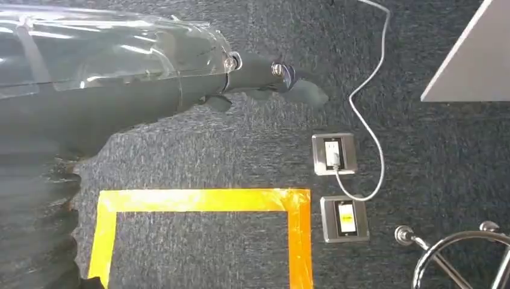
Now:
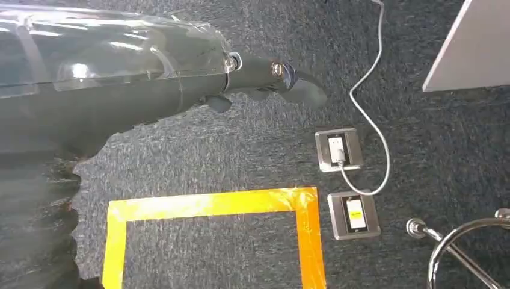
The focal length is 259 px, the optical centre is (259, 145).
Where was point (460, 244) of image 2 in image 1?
[446, 253]
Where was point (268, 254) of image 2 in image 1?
[258, 253]
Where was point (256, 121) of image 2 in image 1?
[254, 120]
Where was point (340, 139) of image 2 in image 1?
[336, 143]
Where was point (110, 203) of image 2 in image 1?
[101, 192]
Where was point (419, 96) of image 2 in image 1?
[417, 105]
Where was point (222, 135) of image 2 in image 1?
[219, 131]
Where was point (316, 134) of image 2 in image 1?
[313, 137]
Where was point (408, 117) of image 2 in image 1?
[404, 126]
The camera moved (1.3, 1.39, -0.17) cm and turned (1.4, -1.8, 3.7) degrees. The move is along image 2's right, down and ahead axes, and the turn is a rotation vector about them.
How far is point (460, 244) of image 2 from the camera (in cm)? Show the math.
In image 1: (446, 253)
Lens distortion: small
With the camera's turn undone = (446, 253) rotated by (-1.4, 1.8, -3.7) degrees = (468, 250)
Shift in x = 468 − 460 = 8 px, too small to triangulate
Depth ≈ 60.8 cm
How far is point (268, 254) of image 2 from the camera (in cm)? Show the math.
In image 1: (258, 253)
Lens distortion: small
With the camera's turn undone = (258, 253) rotated by (-1.4, 1.8, -3.7) degrees = (273, 260)
Shift in y = 260 − 254 = 6 px, too small to triangulate
Depth ≈ 66.5 cm
